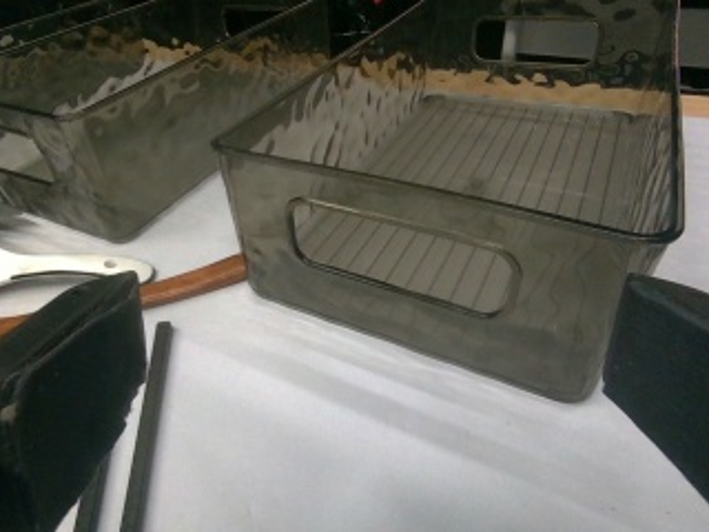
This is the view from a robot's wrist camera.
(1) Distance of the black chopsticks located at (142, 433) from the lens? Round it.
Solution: Estimated at 17 cm.
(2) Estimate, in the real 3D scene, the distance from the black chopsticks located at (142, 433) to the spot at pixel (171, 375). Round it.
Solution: Roughly 3 cm in a straight line.
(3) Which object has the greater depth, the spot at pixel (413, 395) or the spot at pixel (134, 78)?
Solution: The spot at pixel (134, 78) lies farther out.
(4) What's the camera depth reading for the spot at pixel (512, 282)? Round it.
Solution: 16 cm from the camera.
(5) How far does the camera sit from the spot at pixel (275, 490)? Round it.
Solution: Roughly 16 cm.
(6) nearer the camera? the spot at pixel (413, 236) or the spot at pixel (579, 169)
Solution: The spot at pixel (413, 236) is in front.
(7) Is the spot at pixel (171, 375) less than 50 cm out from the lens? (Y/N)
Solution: Y
